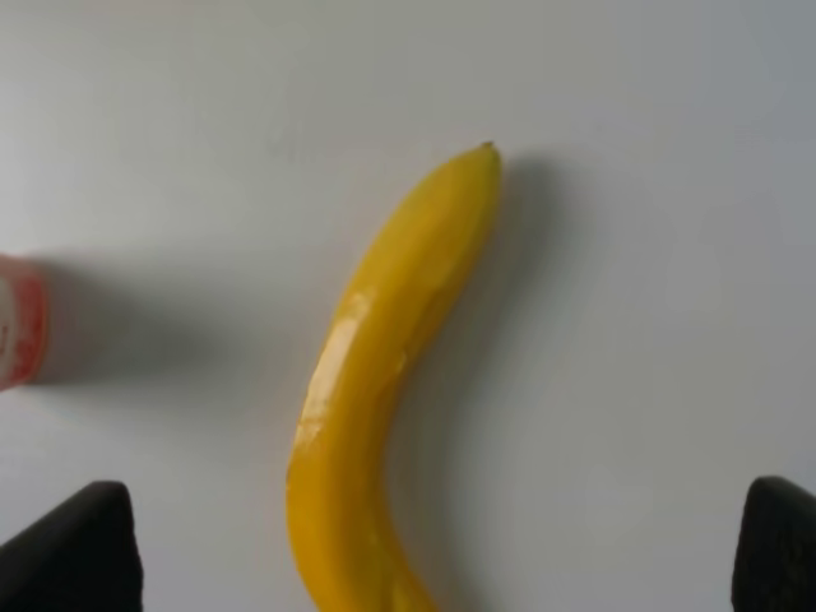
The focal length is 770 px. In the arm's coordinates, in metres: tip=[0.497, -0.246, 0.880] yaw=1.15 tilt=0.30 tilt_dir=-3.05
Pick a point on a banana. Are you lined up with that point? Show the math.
Banana: at (406, 283)
Spot straight below the gripper: (483, 336)
Gap right in the picture ≈ -0.024 m
Gap up in the picture ≈ 0.022 m
Picture right, in the arm's axes = (cos(yaw), sin(yaw)) = (cos(1.15), sin(1.15)) = (0.408, 0.913)
Picture up, in the arm's axes = (-sin(yaw), cos(yaw)) = (-0.913, 0.408)
Move = gap right * picture right + gap up * picture up = -0.024 * (0.408, 0.913) + 0.022 * (-0.913, 0.408) = (-0.030, -0.013) m
Goal = tip + move = (0.497, -0.246) + (-0.030, -0.013) = (0.467, -0.259) m
Length of the move = sqrt((-0.030)^2 + (-0.013)^2) = 0.033 m
Lined up (within 0.02 m)? 0.033 >= 0.02, so no
